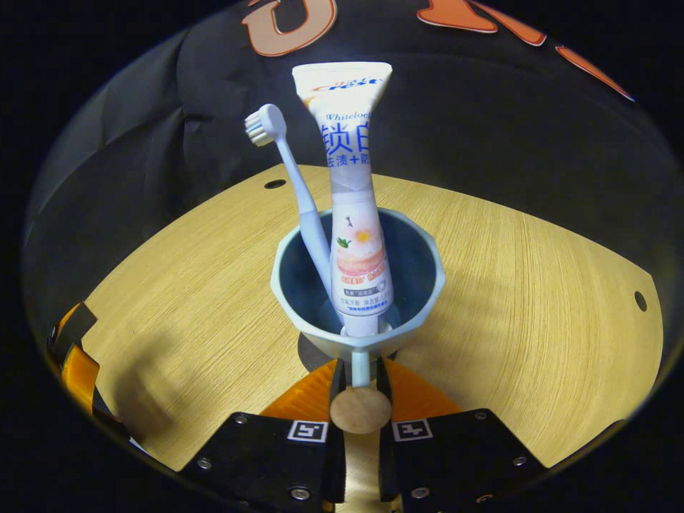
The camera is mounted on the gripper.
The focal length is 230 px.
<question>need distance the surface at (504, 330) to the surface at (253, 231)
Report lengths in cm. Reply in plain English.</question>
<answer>The direct distance between the surface at (504, 330) and the surface at (253, 231) works out to 39.1 cm.</answer>
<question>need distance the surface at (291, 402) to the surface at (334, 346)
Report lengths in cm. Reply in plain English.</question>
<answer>The direct distance between the surface at (291, 402) and the surface at (334, 346) works out to 3.9 cm.</answer>
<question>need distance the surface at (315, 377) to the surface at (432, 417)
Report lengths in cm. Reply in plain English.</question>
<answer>The direct distance between the surface at (315, 377) and the surface at (432, 417) works out to 6.5 cm.</answer>
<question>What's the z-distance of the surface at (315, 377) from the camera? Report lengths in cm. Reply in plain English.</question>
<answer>The surface at (315, 377) sits 10.5 cm from the camera.</answer>
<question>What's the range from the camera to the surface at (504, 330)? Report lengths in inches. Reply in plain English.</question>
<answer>The surface at (504, 330) is at a depth of 6.8 in.</answer>
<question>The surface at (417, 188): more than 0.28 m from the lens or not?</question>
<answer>Yes.</answer>
